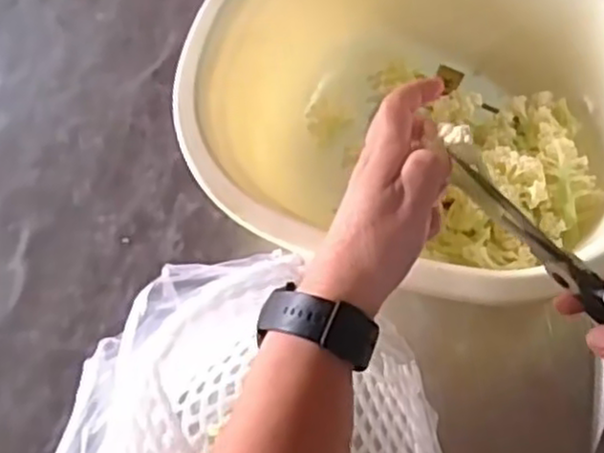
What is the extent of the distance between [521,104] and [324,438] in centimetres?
35.8

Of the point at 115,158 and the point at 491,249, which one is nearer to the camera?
the point at 491,249

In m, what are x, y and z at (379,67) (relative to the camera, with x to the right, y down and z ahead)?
(0.071, -0.142, 0.622)

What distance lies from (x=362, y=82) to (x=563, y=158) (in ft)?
0.636

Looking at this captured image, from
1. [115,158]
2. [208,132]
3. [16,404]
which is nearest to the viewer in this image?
[208,132]

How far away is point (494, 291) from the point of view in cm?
42.0

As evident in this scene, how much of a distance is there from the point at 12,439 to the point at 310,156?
295mm

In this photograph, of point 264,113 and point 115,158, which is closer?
point 264,113

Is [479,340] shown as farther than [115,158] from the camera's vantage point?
No

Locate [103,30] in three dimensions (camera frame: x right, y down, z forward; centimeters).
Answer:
(-17.6, -18.3, 69.7)

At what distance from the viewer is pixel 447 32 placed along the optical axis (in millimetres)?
605

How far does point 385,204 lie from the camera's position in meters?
0.338

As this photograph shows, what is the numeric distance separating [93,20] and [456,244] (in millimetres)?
404

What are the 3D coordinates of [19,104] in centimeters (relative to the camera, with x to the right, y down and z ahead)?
(-23.6, -10.8, 67.2)

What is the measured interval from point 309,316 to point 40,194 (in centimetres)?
37.1

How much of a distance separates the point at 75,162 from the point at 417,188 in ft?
1.286

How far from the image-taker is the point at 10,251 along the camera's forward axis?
2.031 ft

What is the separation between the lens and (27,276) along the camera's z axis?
60.7 centimetres

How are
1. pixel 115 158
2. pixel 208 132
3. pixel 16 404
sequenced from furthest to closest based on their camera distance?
pixel 115 158 → pixel 16 404 → pixel 208 132

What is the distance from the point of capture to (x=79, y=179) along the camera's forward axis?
2.092 ft

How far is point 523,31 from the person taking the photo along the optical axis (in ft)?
1.893

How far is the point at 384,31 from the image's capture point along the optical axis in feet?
1.999

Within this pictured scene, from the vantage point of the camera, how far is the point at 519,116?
569 millimetres
